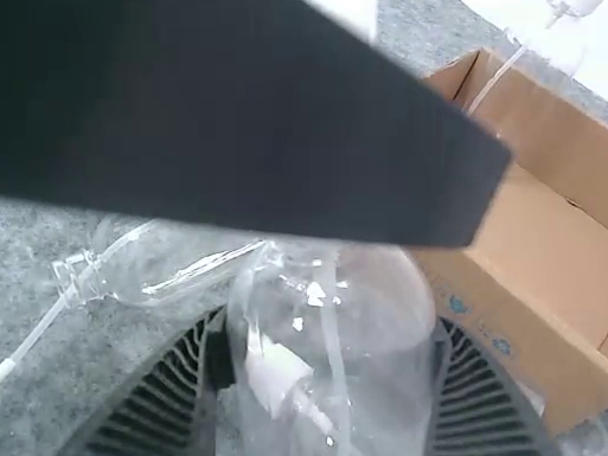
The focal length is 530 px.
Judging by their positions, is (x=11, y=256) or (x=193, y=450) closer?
(x=193, y=450)

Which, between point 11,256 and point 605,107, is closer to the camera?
point 11,256

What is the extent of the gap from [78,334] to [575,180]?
29.1 cm

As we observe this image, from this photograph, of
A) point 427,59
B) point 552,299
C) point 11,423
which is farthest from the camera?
point 427,59

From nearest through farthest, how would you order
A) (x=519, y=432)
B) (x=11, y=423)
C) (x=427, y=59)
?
(x=519, y=432)
(x=11, y=423)
(x=427, y=59)

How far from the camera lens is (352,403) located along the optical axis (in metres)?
0.118

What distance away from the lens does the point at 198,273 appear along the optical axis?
23.5cm

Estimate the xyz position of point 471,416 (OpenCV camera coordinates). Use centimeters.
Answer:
(3.0, 3.4, 9.5)

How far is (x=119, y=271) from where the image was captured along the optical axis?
22.9 centimetres

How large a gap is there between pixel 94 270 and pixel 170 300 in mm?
34

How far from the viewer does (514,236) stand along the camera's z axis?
301 millimetres

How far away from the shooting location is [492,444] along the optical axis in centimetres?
8.8

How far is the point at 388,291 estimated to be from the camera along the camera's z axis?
12.0cm

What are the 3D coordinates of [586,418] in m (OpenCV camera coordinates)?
(0.110, 0.074, 0.207)

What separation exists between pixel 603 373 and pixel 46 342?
0.682 feet

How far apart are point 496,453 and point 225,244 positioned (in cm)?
17.6

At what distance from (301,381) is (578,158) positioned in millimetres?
275

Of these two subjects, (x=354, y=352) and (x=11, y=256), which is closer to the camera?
(x=354, y=352)

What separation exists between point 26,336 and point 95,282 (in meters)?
0.031

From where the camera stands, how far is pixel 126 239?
24.0 centimetres

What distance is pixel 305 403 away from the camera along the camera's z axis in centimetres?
11.9

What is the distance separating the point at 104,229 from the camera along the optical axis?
0.245m

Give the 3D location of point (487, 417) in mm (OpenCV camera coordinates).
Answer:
(33, 34, 95)
